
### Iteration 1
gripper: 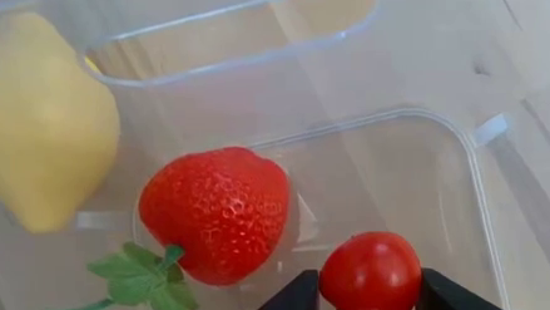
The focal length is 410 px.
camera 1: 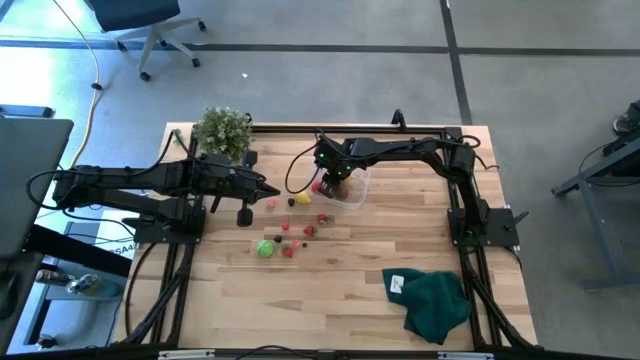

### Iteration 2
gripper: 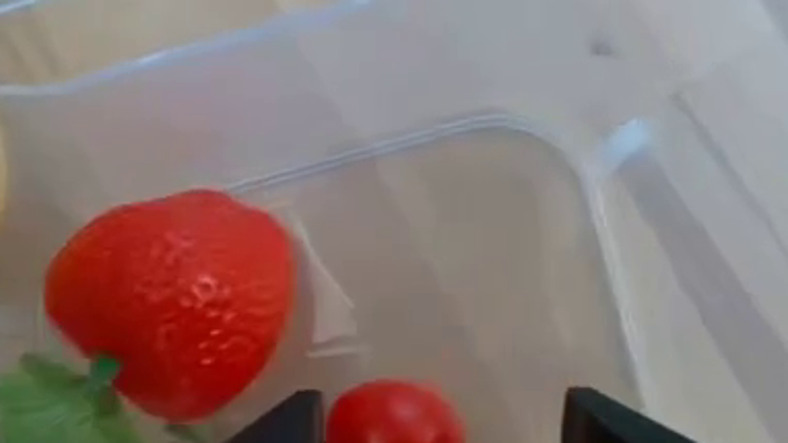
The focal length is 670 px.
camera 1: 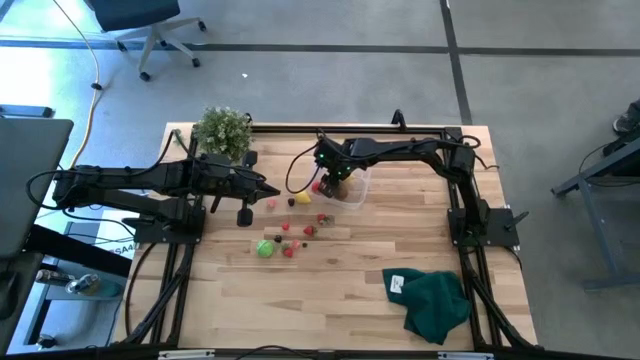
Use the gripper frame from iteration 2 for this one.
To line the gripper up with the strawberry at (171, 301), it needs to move 5 centimetres to the left.
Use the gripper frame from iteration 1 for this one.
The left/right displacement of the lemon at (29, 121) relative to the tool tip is 9 centimetres to the left.
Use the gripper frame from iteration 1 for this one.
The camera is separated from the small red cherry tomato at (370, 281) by 10 centimetres.
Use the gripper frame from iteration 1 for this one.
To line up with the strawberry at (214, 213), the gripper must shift left.
